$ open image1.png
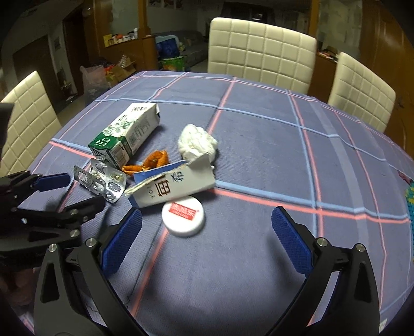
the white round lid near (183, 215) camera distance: 5 inches
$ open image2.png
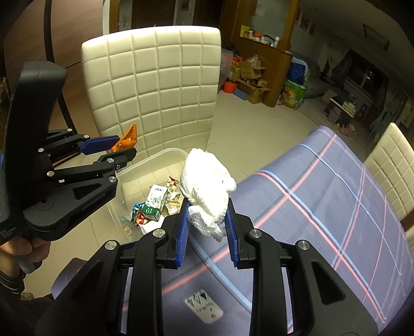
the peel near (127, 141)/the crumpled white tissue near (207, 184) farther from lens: the peel
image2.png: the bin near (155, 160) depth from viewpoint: 18 inches
